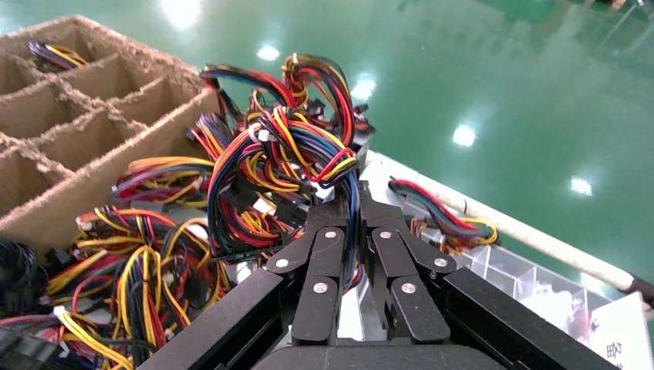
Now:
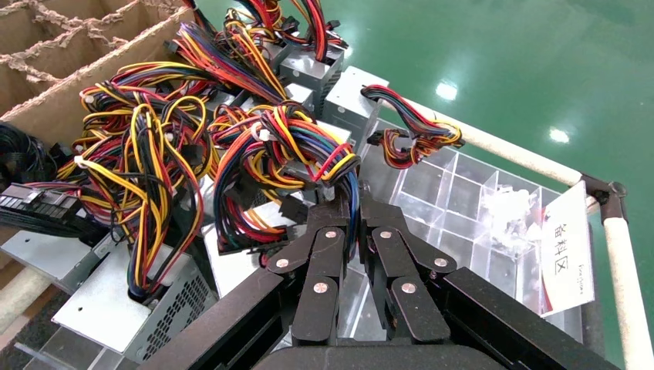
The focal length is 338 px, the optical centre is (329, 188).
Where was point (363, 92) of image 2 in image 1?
[391, 185]
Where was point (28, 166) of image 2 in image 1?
[15, 281]
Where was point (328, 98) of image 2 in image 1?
hidden
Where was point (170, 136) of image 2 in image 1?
[171, 277]
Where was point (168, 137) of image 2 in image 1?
[168, 279]
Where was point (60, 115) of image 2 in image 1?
[62, 215]
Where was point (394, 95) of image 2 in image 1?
[424, 193]
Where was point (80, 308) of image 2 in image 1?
out of view
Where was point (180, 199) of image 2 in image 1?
hidden
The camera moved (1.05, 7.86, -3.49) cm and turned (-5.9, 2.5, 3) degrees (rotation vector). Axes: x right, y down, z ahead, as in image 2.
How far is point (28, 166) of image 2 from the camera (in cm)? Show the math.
Match in image 1: (15, 281)
Lens distortion: small
Corrected for the turn = (15, 281) rotated by (5.9, -2.5, -3) degrees = (0, 264)
Shift in y = 264 − 166 = 98 px
Pixels from centre = 264 − 188 = 76 px
Depth = (focal length × move down − pixels from centre × move ahead) / shift = (338 × 7.86 − 76 × (-3.49)) / 98 = (2656.68 − (-265.24)) / 98 = 2921.92 / 98 = 29.8 cm
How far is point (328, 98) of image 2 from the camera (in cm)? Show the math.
Match in image 1: hidden, so can't triangulate
Depth by eye ≈ 43.4 cm
